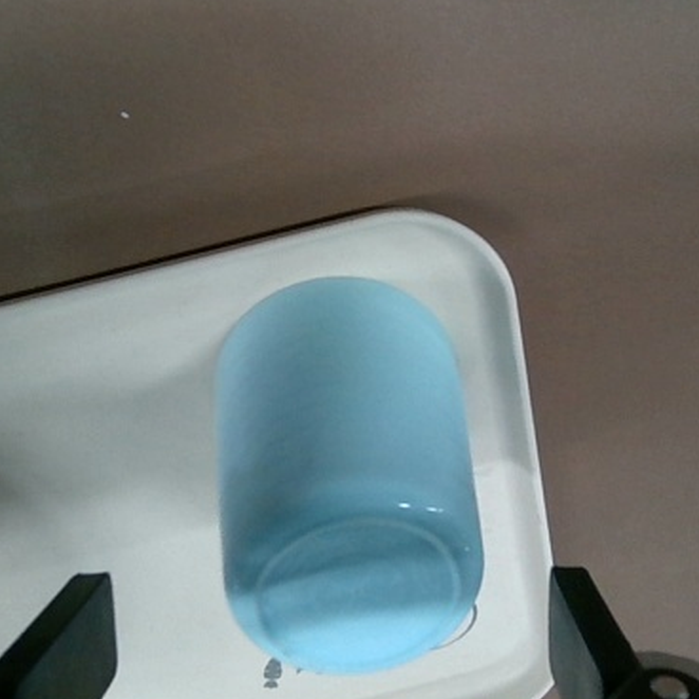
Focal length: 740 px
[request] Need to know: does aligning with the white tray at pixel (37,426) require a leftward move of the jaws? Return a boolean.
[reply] True
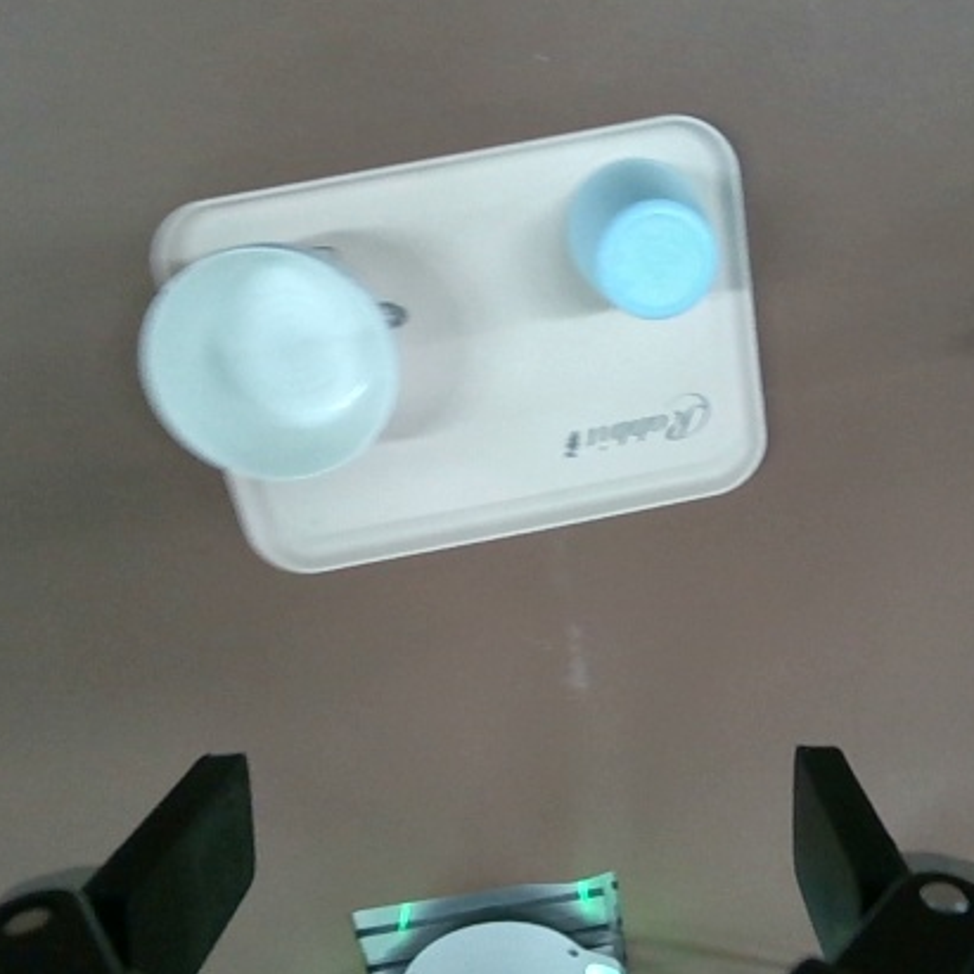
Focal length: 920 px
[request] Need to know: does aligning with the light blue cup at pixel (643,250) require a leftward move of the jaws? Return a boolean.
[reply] False
